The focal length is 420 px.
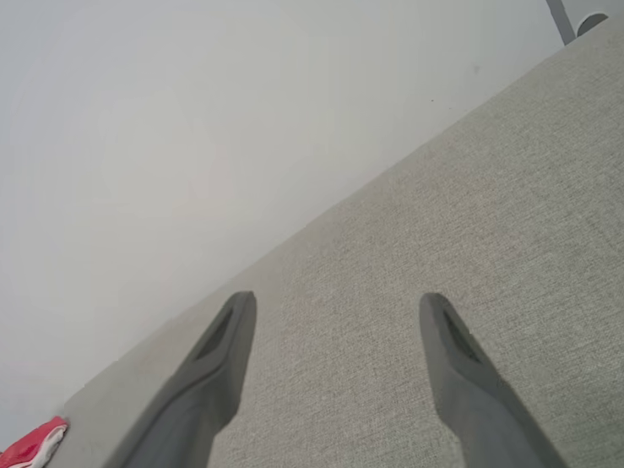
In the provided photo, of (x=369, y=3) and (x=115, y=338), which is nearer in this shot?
(x=369, y=3)

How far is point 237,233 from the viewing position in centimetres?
68.4

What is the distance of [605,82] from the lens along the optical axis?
26.7cm

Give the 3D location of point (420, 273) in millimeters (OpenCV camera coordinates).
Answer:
(68, 24, 257)

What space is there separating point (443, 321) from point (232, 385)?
0.049 metres

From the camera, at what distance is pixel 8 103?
0.585 metres

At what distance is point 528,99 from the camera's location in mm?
321

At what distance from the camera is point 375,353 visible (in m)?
0.236

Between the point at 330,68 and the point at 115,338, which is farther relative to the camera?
the point at 115,338

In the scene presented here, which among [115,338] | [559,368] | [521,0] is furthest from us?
[115,338]

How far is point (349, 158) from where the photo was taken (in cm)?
61.7

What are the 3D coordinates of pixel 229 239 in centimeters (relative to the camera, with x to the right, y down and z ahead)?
(-13.5, 0.9, 68.9)

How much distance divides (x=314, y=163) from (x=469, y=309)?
0.441 m

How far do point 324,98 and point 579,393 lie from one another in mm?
497

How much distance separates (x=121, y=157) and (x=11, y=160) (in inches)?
6.26

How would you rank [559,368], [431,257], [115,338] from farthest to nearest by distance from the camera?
1. [115,338]
2. [431,257]
3. [559,368]

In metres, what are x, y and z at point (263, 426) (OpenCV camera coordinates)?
(-0.031, 0.123, 0.259)

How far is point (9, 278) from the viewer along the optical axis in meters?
0.729

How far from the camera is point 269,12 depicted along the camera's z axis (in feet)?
1.726

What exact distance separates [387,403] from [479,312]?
0.067 metres

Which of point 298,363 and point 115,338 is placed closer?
point 298,363

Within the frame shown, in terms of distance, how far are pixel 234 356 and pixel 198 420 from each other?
16 mm

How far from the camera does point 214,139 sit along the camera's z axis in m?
0.609
